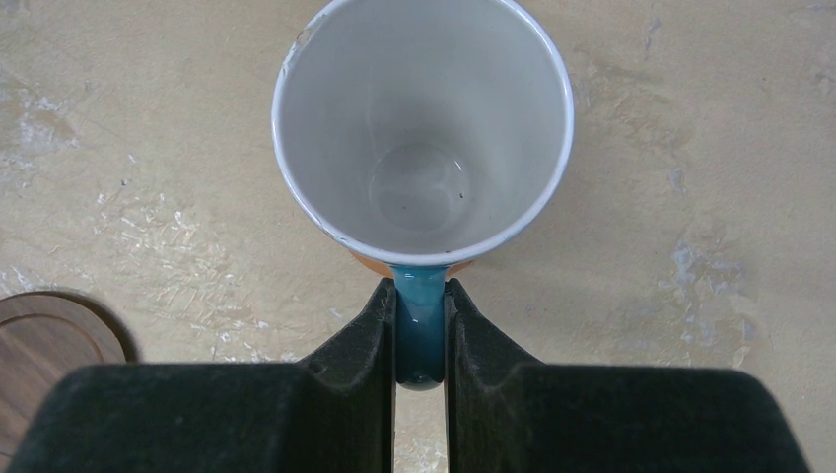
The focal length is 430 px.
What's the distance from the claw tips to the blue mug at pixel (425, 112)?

2.7 inches.

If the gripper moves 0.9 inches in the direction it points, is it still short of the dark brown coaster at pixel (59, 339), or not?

No.

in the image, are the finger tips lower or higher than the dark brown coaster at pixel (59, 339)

Higher.

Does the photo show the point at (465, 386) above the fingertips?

No.

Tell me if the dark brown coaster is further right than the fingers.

No.

